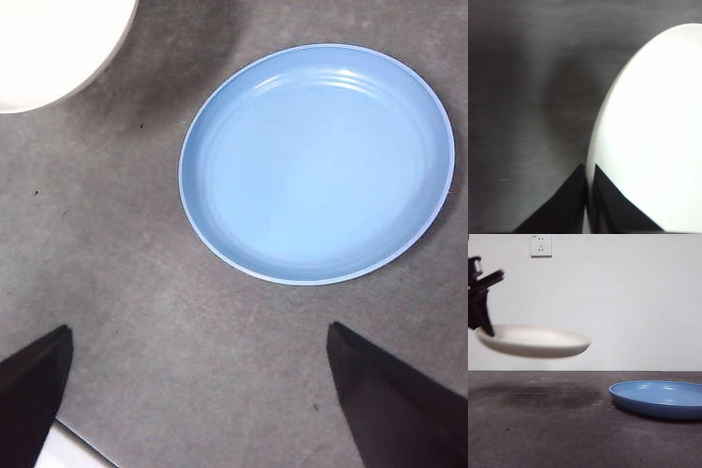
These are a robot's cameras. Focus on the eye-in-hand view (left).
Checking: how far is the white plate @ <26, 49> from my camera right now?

15.0 inches.

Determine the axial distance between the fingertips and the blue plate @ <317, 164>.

9.5 inches.

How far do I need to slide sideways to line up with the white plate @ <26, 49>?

5.9 inches left.

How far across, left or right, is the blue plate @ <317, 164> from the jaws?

3.7 inches right.

